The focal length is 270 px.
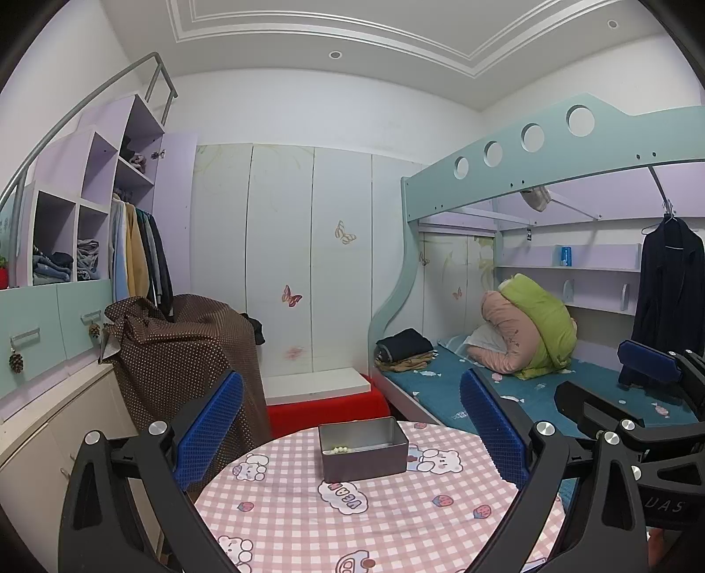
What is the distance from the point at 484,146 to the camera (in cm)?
102.1

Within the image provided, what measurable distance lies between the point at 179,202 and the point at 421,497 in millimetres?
1742

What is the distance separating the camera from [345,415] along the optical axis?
1430 mm

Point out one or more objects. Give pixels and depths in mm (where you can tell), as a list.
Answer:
- bunk bed [528, 388]: 1175 mm
- pink checked cloth [396, 520]: 291 mm
- red step [325, 407]: 1388 mm
- brown dotted cover [184, 352]: 777 mm
- grey metal box [363, 450]

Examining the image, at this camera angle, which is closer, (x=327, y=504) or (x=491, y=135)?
(x=327, y=504)

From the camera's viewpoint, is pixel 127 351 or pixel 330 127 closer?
pixel 127 351

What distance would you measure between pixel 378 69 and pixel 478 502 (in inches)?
96.43

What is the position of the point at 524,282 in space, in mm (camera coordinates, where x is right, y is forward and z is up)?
(1096, 1520, 81)

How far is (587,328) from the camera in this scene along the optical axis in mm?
1325

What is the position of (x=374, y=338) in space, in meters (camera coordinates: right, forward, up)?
(0.137, 1.823, -0.290)

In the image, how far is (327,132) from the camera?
5.399 feet

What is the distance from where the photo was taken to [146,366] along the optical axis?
0.737 m

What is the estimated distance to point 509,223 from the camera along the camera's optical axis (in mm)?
1967

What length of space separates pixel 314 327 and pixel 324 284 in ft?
0.918

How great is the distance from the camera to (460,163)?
1278 millimetres

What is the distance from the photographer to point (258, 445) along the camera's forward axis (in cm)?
90.0

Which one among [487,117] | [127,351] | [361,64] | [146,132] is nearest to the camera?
[127,351]

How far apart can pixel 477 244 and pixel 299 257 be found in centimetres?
142.1
